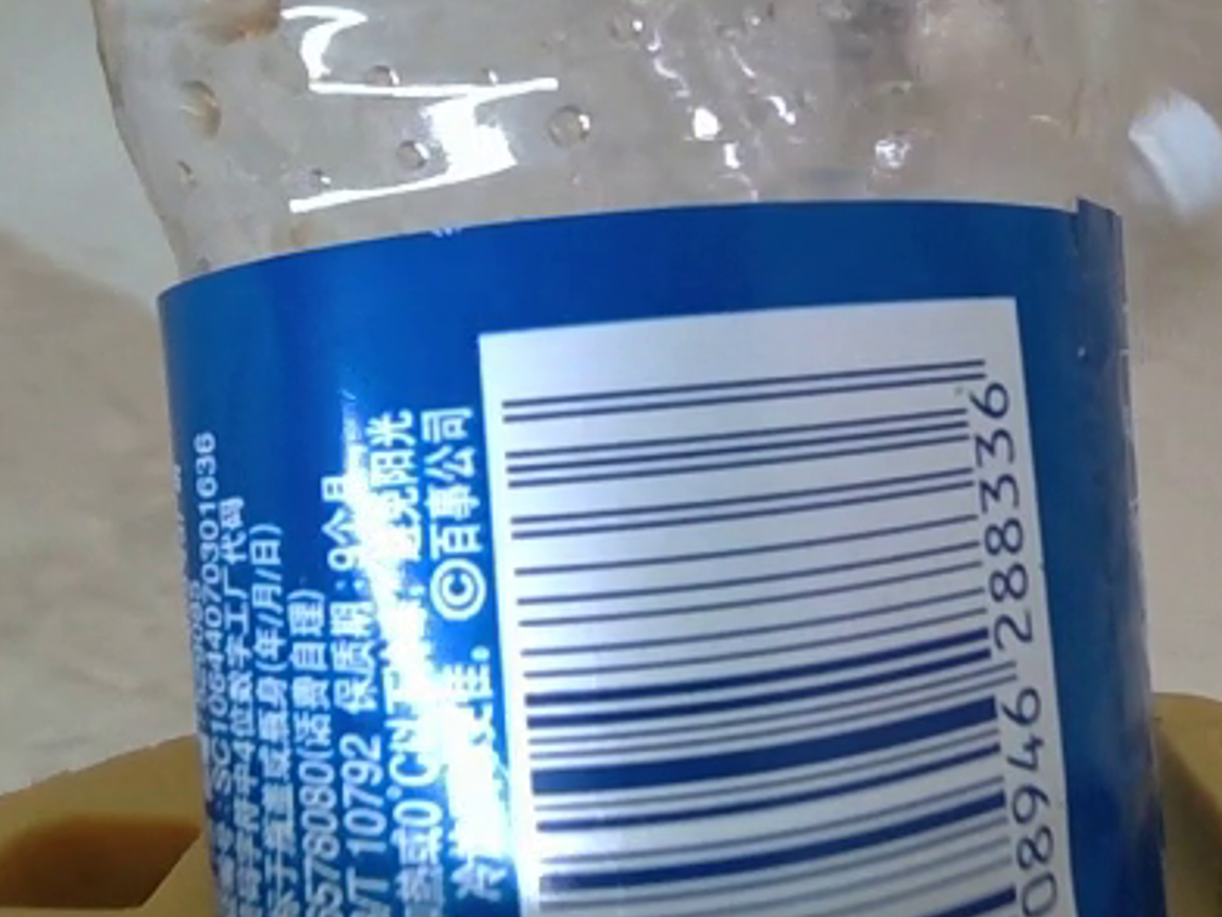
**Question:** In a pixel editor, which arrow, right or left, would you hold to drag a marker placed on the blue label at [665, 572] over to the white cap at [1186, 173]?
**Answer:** right

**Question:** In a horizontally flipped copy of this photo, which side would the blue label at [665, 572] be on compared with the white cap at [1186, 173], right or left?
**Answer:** right

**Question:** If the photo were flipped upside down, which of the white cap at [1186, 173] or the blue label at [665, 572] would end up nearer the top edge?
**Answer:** the blue label

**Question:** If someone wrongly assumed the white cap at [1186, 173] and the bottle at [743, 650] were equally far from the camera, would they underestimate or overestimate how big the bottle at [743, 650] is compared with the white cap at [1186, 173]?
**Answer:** overestimate

